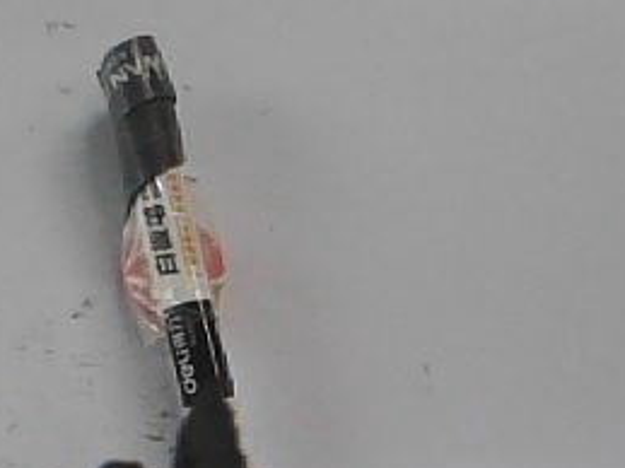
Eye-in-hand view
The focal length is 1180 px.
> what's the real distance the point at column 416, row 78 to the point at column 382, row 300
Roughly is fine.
72 mm.
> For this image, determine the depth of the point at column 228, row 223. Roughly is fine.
357 mm.
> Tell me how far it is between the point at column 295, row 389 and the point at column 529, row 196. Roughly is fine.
92 mm.
